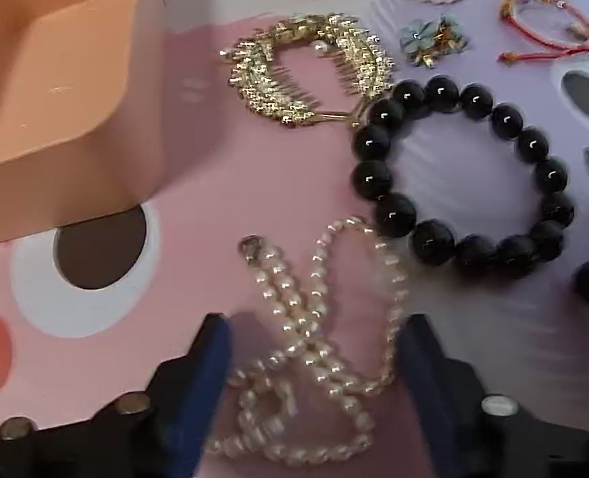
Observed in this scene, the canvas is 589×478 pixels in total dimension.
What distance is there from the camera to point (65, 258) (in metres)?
0.141

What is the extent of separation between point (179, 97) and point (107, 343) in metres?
0.109

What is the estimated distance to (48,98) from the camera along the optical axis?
17.8 cm

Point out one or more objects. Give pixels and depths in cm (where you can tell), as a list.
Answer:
- peach tray (42, 102): 17.7 cm
- tangled pearl necklace (313, 358)

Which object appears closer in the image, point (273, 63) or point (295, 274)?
point (295, 274)

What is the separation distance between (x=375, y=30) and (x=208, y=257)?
0.464 ft

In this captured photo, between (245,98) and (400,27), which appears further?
(400,27)

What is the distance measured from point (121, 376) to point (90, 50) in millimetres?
172

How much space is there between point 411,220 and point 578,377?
0.084 m

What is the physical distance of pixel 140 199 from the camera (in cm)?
14.8

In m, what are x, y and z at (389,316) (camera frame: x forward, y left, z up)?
(0.129, -0.030, -0.025)

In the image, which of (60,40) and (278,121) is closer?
(278,121)

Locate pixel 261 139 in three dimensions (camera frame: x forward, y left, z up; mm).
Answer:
(161, 13, 39)

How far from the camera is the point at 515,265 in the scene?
124 mm

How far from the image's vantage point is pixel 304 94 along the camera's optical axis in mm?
170

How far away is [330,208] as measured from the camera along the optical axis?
0.481 ft

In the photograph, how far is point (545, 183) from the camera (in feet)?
0.457

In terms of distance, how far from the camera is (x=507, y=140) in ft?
0.517
